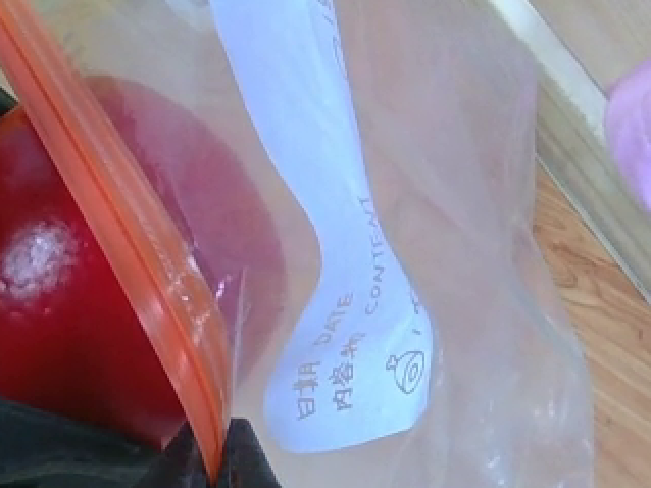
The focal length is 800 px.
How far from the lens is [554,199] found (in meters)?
0.423

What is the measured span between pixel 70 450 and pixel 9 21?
74 millimetres

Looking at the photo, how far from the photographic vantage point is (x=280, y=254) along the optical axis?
15.4 cm

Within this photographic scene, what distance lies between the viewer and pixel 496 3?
0.384 meters

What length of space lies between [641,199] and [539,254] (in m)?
0.188

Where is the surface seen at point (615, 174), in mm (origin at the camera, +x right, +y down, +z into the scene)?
(132, -31, 381)

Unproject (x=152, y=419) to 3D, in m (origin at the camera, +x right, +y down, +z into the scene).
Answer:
(-0.031, 0.032, 0.139)

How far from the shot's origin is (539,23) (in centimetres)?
38.5

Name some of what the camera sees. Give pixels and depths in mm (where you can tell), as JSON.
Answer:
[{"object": "zipper", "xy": [96, 156], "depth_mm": 118}, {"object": "bag", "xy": [423, 258]}]

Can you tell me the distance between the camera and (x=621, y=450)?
39.5cm

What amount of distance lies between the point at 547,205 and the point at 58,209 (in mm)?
331

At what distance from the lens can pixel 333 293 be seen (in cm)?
16.1

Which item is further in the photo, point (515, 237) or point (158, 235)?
point (515, 237)

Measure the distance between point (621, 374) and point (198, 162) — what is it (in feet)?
1.047

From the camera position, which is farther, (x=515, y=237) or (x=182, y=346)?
(x=515, y=237)

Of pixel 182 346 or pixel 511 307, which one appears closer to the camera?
pixel 182 346

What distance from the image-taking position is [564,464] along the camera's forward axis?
385mm

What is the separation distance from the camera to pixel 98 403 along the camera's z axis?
0.443 ft
